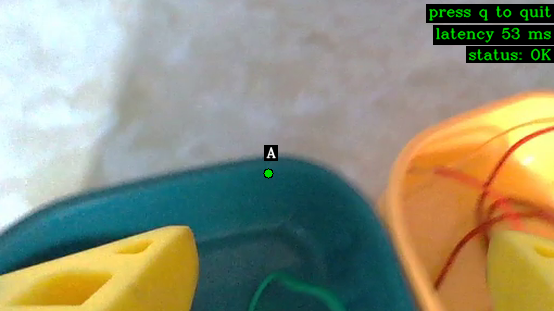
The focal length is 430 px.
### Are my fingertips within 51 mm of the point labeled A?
No.

